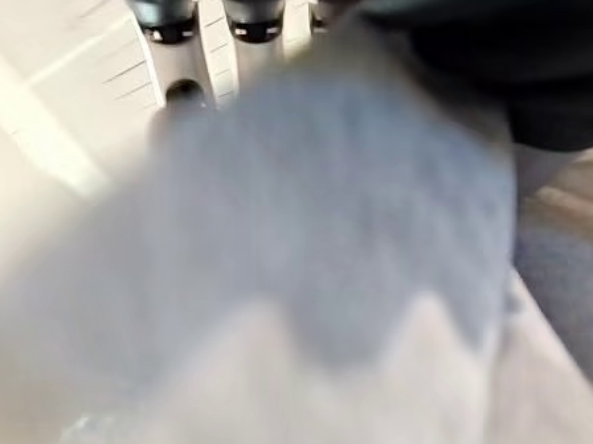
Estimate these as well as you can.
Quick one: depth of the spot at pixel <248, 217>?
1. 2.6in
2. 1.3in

1. 2.6in

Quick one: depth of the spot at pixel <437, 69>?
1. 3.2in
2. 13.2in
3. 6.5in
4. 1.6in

1. 3.2in

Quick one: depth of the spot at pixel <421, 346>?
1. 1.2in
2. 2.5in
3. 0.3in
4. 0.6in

2. 2.5in

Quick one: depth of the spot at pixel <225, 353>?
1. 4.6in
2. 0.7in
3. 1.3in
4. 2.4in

4. 2.4in

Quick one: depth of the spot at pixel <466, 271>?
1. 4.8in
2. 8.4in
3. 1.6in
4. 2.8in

4. 2.8in

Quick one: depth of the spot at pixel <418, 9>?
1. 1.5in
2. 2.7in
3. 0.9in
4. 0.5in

2. 2.7in

